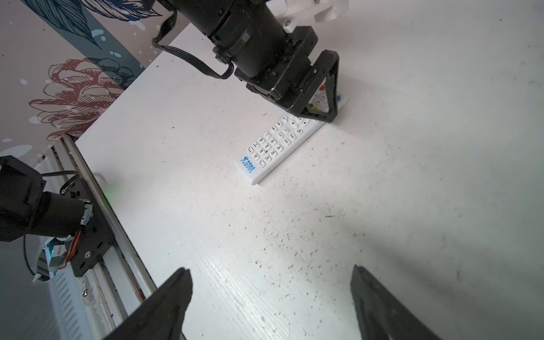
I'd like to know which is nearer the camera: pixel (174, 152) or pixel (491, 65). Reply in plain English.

Pixel (491, 65), by the look of it.

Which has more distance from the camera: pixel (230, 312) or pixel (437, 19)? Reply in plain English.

Probably pixel (437, 19).

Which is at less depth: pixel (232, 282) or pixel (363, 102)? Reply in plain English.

Pretty sure it's pixel (232, 282).

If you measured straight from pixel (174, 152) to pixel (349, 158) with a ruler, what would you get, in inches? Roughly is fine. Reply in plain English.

Around 12 inches, point to point.

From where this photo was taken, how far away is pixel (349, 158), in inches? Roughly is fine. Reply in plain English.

Roughly 10 inches from the viewpoint.

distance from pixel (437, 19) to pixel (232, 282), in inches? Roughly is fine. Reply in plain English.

Straight line: 18 inches.

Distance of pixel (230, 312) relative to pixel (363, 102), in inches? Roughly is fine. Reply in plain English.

Roughly 12 inches.

